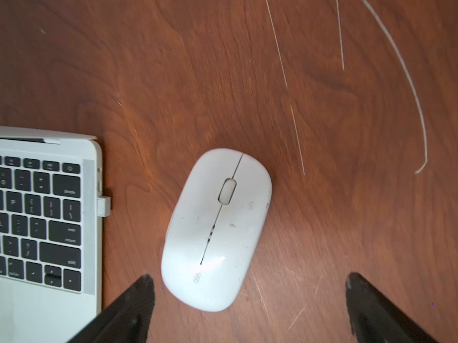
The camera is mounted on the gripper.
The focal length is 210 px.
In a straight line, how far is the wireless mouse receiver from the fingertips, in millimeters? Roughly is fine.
144 millimeters

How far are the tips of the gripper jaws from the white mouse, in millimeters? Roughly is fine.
42 millimeters

